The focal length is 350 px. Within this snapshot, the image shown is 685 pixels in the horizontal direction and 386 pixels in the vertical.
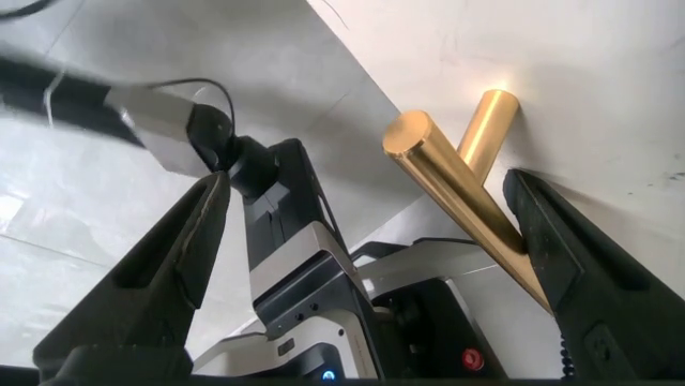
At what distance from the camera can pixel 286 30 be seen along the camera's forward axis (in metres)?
0.60

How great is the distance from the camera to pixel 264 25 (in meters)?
0.59

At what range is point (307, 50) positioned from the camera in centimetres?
63.4

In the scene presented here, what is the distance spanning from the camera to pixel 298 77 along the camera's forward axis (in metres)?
0.67

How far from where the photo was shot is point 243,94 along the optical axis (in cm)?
65.9

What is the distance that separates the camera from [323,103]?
707 mm

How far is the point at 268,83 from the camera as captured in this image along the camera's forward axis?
2.157ft

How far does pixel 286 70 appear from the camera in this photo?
651mm

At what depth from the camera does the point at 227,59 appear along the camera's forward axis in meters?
0.61
